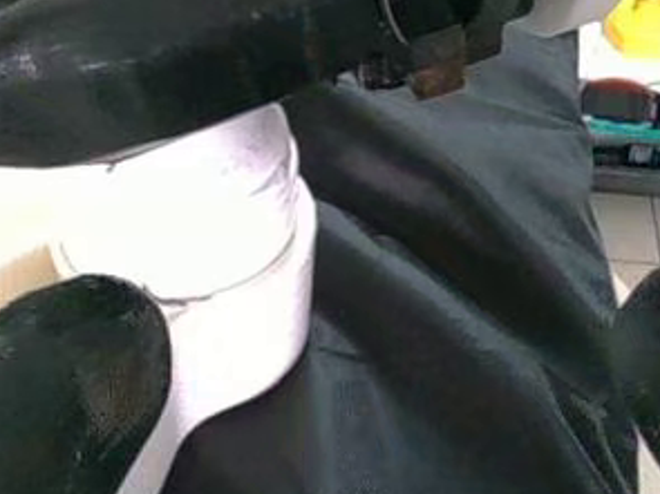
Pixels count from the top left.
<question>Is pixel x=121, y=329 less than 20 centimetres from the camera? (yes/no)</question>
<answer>Yes.</answer>
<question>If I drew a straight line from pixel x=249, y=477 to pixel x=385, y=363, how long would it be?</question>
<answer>4.8 centimetres.</answer>
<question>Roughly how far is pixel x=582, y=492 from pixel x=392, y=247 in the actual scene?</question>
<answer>8.5 centimetres.</answer>
